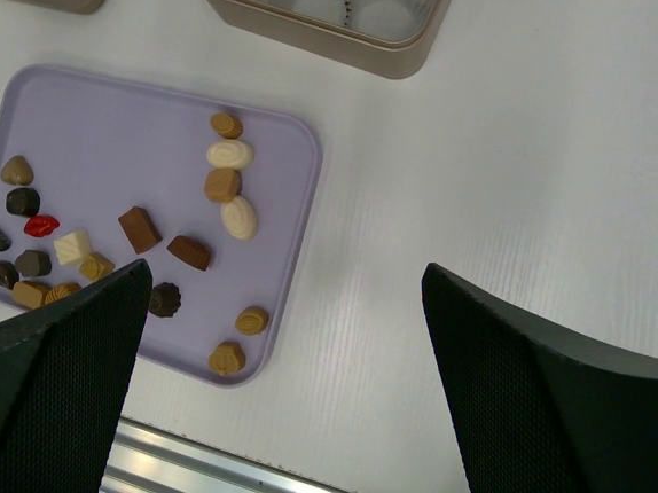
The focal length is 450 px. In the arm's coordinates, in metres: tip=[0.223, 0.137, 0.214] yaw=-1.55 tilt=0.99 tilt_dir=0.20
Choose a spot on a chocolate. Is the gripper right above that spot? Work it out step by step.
Chocolate: at (22, 201)
Spot straight below the gripper: (357, 264)
Error right in the picture ≈ -0.297 m
Error up in the picture ≈ 0.052 m
Picture right, in the arm's axes = (cos(yaw), sin(yaw)) = (cos(-1.55), sin(-1.55)) = (0.021, -1.000)
Picture up, in the arm's axes = (-sin(yaw), cos(yaw)) = (1.000, 0.021)
Move = error right × picture right + error up × picture up = -0.297 × (0.021, -1.000) + 0.052 × (1.000, 0.021) = (0.046, 0.298) m
Target = tip + move = (0.223, 0.137) + (0.046, 0.298) = (0.269, 0.435) m
Distance to move = √(0.046² + 0.298²) = 0.302 m
Lined up (within 0.02 m)? 0.302 ≥ 0.02, so no
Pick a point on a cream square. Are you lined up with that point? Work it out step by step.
Cream square: at (73, 247)
Spot straight below the gripper: (357, 264)
Error right in the picture ≈ -0.241 m
Error up in the picture ≈ 0.011 m
Picture right, in the arm's axes = (cos(yaw), sin(yaw)) = (cos(-1.55), sin(-1.55)) = (0.021, -1.000)
Picture up, in the arm's axes = (-sin(yaw), cos(yaw)) = (1.000, 0.021)
Move = error right × picture right + error up × picture up = -0.241 × (0.021, -1.000) + 0.011 × (1.000, 0.021) = (0.006, 0.241) m
Target = tip + move = (0.223, 0.137) + (0.006, 0.241) = (0.229, 0.378) m
Distance to move = √(0.006² + 0.241²) = 0.241 m
Lined up (within 0.02 m)? 0.241 ≥ 0.02, so no
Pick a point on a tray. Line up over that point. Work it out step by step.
Tray: at (109, 146)
Spot straight below the gripper: (357, 264)
Error right in the picture ≈ -0.218 m
Error up in the picture ≈ 0.102 m
Picture right, in the arm's axes = (cos(yaw), sin(yaw)) = (cos(-1.55), sin(-1.55)) = (0.021, -1.000)
Picture up, in the arm's axes = (-sin(yaw), cos(yaw)) = (1.000, 0.021)
Move = error right × picture right + error up × picture up = -0.218 × (0.021, -1.000) + 0.102 × (1.000, 0.021) = (0.097, 0.220) m
Target = tip + move = (0.223, 0.137) + (0.097, 0.220) = (0.320, 0.357) m
Distance to move = √(0.097² + 0.220²) = 0.240 m
Lined up before moving (within 0.02 m)? 0.240 ≥ 0.02, so no
